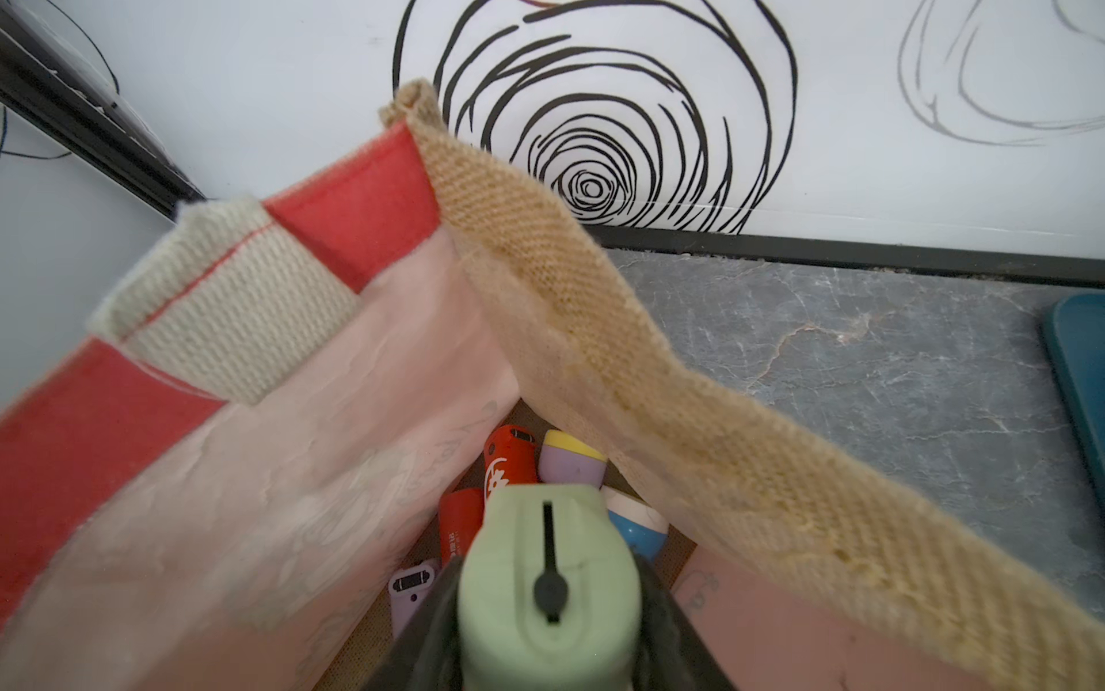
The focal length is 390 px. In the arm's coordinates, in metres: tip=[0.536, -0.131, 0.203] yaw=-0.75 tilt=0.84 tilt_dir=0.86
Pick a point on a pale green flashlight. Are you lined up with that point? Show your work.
Pale green flashlight: pixel (541, 646)
Where the gripper would land, going straight down: (549, 567)
Offset right in the picture ~ 0.000 m
Offset up in the picture ~ -0.007 m
Picture right, in the arm's axes = (cos(yaw), sin(yaw)) = (cos(-0.75), sin(-0.75)) = (0.732, -0.682)
Picture up, in the arm's axes = (-sin(yaw), cos(yaw)) = (0.682, 0.732)
Move = offset right * picture right + offset up * picture up = 0.000 * (0.732, -0.682) + (-0.007) * (0.682, 0.732) = (-0.005, -0.005) m
Goal = tip + move = (0.536, -0.131) + (-0.005, -0.005) = (0.531, -0.136) m
Distance to move = sqrt((-0.005)**2 + (-0.005)**2) = 0.007 m
Lined up (within 0.02 m)? 0.007 < 0.02, so yes
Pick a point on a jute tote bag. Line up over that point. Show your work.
Jute tote bag: pixel (598, 286)
Where the gripper would land, going straight down: (549, 567)
Offset right in the picture ~ 0.011 m
Offset up in the picture ~ 0.051 m
Picture right, in the arm's axes = (cos(yaw), sin(yaw)) = (cos(-0.75), sin(-0.75)) = (0.732, -0.682)
Picture up, in the arm's axes = (-sin(yaw), cos(yaw)) = (0.682, 0.732)
Move = offset right * picture right + offset up * picture up = 0.011 * (0.732, -0.682) + 0.051 * (0.682, 0.732) = (0.043, 0.030) m
Goal = tip + move = (0.536, -0.131) + (0.043, 0.030) = (0.579, -0.101) m
Distance to move = sqrt(0.043**2 + 0.030**2) = 0.052 m
Lined up before the move (within 0.02 m)? 0.052 >= 0.02, so no
